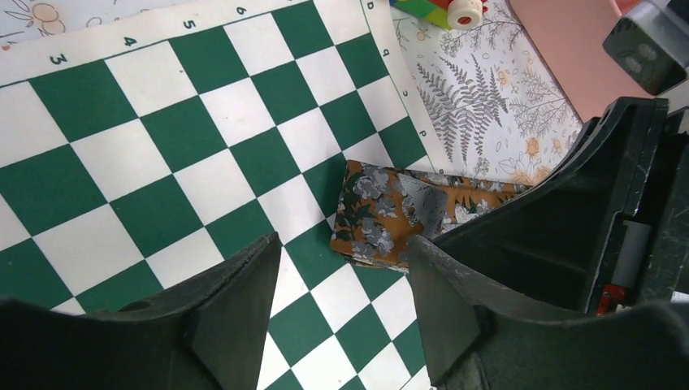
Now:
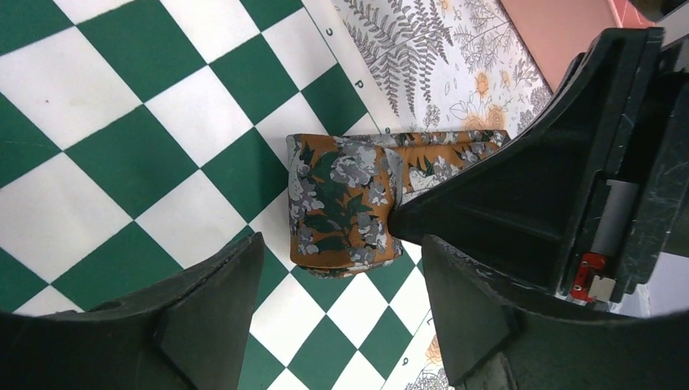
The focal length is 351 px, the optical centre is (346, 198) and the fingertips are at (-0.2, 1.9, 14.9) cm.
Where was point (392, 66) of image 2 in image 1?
[452, 123]
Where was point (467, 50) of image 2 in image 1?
[521, 118]
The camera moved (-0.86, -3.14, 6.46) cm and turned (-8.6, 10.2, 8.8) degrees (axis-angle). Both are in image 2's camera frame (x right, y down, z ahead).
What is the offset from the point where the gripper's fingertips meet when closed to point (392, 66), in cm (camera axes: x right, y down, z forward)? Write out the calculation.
Match in image 1: (452, 123)
Lens distortion: small
Without the rotation = (452, 123) rotated by (8.6, -10.2, -8.8) degrees = (373, 58)
Parallax in x = 373 - 392 = -19 px
Pixels from centre = 373 - 346 = 27 px
Depth = (focal length * move right - pixels from centre * move ahead) / parallax = (351 * (-0.86) - 27 * 6.46) / (-19) = (-301.86 - 174.42) / (-19) = -476.28 / (-19) = 25.1 cm
Right of the camera = (x - centre x) * depth / focal length = (392 - 346) * 25.1 / 351 = 3.3 cm
Down from the camera = (y - centre y) * depth / focal length = (66 - 198) * 25.1 / 351 = -9.4 cm
From the fingertips = (right, down, depth) - fingertips = (3.3, -9.4, 25.1) - (-0.2, 1.9, 14.9) = (3.5, -11.3, 10.2) cm
Between the fingers? no
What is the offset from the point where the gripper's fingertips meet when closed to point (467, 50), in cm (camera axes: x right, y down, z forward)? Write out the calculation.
Match in image 1: (521, 118)
Lens distortion: small
Without the rotation = (521, 118) rotated by (8.6, -10.2, -8.8) degrees = (438, 46)
Parallax in x = 438 - 467 = -29 px
Pixels from centre = 438 - 346 = 92 px
Depth = (focal length * move right - pixels from centre * move ahead) / parallax = (351 * (-0.86) - 92 * 6.46) / (-29) = (-301.86 - 594.32) / (-29) = -896.18 / (-29) = 30.9 cm
Right of the camera: about 10.8 cm
Down from the camera: about -13.2 cm
From the fingertips = (right, down, depth) - fingertips = (10.8, -13.2, 30.9) - (-0.2, 1.9, 14.9) = (11.0, -15.1, 16.0) cm
Between the fingers? no
